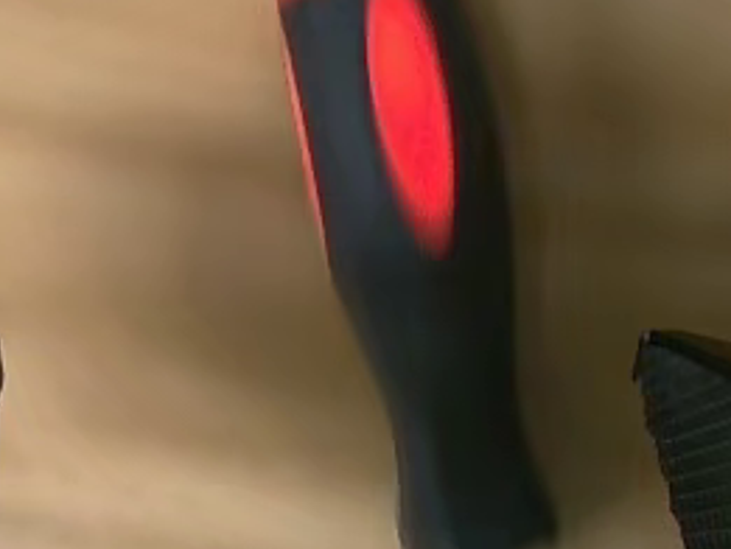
**Are the camera and the handle at [404, 242] separated by more than 10 inches?
A) No B) Yes**
A) No

**Are the camera and the point at [429, 99] separated by more than 3.4 inches?
A) Yes B) No**
A) Yes

**Are the camera and the point at [729, 483] separated by more than 2 inches?
A) Yes B) No**
A) Yes

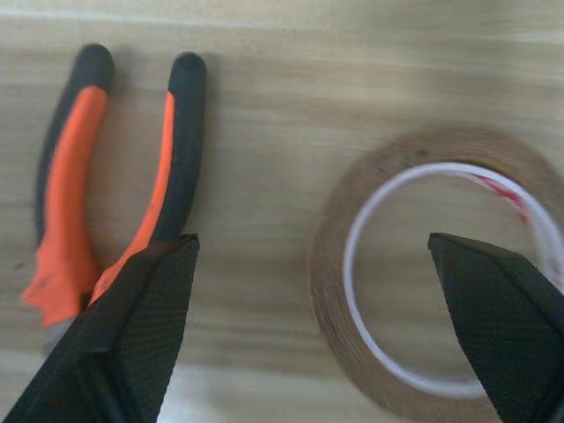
**Are the camera and the yellow tape at [329, 256] separated by more than 3 inches?
A) No B) Yes**
B) Yes

**Are the camera and the point at [376, 296] separated by more than 3 inches?
A) Yes B) No**
A) Yes

**Are the camera and the point at [164, 376] separated by more than 2 inches?
A) No B) Yes**
B) Yes

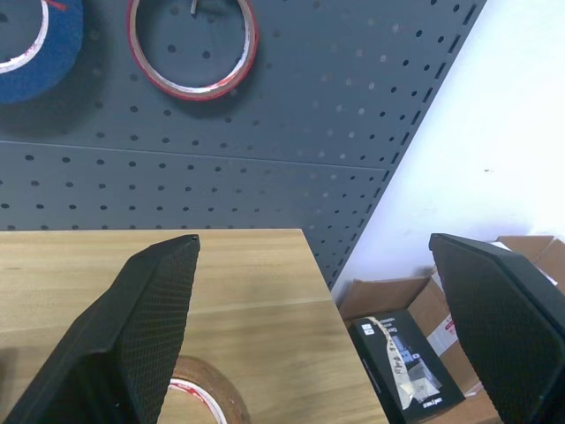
**Are the camera and the tape at [202, 397] separated by more than 5 inches?
A) No B) Yes**
B) Yes

**Are the camera and the point at [307, 316] separated by more than 24 inches?
A) No B) Yes**
A) No

**Are the camera and the cardboard box at [415, 353] separated by more than 70 inches?
A) Yes B) No**
B) No

